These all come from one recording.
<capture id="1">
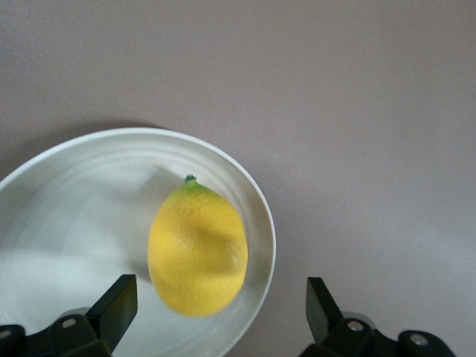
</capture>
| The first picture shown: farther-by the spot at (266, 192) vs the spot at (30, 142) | 7.2cm. |
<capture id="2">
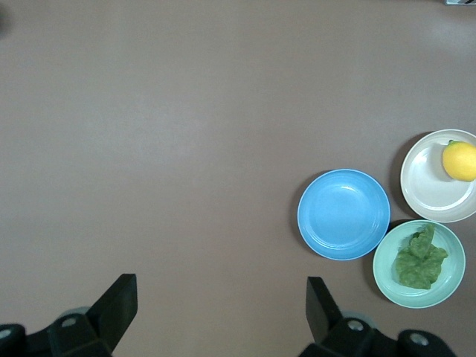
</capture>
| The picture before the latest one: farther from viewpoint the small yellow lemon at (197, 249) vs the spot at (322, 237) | The spot at (322, 237). |
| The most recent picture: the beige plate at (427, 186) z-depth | 61.9cm. |
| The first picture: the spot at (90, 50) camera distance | 16.8cm. |
